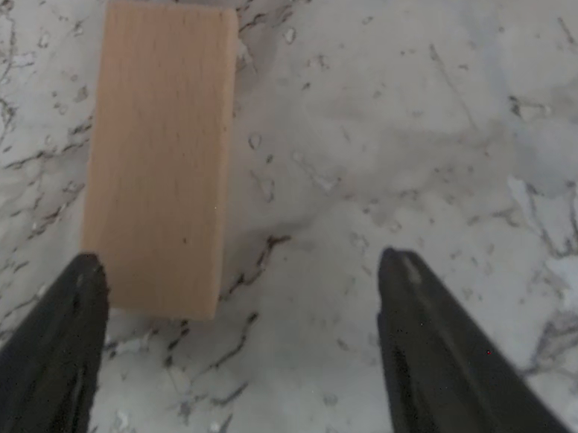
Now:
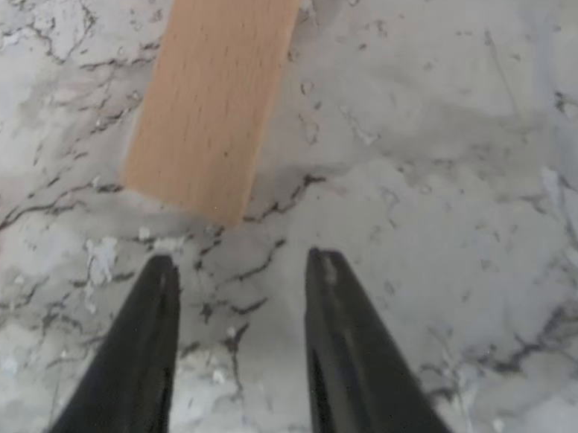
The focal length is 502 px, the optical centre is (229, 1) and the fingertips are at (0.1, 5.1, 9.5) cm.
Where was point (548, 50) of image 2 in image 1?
[495, 54]
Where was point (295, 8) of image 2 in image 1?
[230, 61]
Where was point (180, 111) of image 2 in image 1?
[126, 202]
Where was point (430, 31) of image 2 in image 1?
[373, 56]
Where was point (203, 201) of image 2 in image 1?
[169, 299]
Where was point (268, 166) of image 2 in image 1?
[229, 239]
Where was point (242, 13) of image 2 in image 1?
[170, 80]
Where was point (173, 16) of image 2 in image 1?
[101, 94]
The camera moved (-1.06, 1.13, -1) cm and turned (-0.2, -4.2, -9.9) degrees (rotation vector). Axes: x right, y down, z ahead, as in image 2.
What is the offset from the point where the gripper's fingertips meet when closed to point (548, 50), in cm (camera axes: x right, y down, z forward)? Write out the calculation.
In image 1: (495, 54)
Lens distortion: small
Corrected for the turn = (495, 54) rotated by (0.2, 4.2, 9.9) degrees = (530, 105)
Shift in y = 105 − 50 = 55 px
Pixels from centre = 105 − 1 = 104 px
Depth = (focal length × move down − pixels from centre × move ahead) ÷ shift = (502 × 1.13 − 104 × (-1)) ÷ 55 = (567.26 − (-104)) ÷ 55 = 671.26 ÷ 55 = 12.2 cm
Right of the camera = (x − centre x) × depth ÷ focal length = (548 − 229) × 12.2 ÷ 502 = 7.8 cm
Down from the camera = (y − centre y) × depth ÷ focal length = (50 − 1) × 12.2 ÷ 502 = 1.2 cm
Offset = (right, down, depth) − fingertips = (7.8, 1.2, 12.2) − (0.1, 5.1, 9.5) = (7.7, -3.9, 2.7) cm
Is that point where the fingertips would close? no
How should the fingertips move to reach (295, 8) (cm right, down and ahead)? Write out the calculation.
In image 1: (230, 61)
Lens distortion: small
Corrected for the turn = (230, 61) rotated by (0.2, 4.2, 9.9) degrees = (256, 62)
Shift in y = 62 − 8 = 54 px
Pixels from centre = 62 − 1 = 61 px
Depth = (focal length × move down − pixels from centre × move ahead) ÷ shift = (502 × 1.13 − 61 × (-1)) ÷ 54 = (567.26 − (-61)) ÷ 54 = 628.26 ÷ 54 = 11.6 cm
Right of the camera = (x − centre x) × depth ÷ focal length = (295 − 229) × 11.6 ÷ 502 = 1.5 cm
Down from the camera = (y − centre y) × depth ÷ focal length = (8 − 1) × 11.6 ÷ 502 = 0.2 cm
Offset = (right, down, depth) − fingertips = (1.5, 0.2, 11.6) − (0.1, 5.1, 9.5) = (1.4, -4.9, 2.1) cm
Is that point where the fingertips would close? no
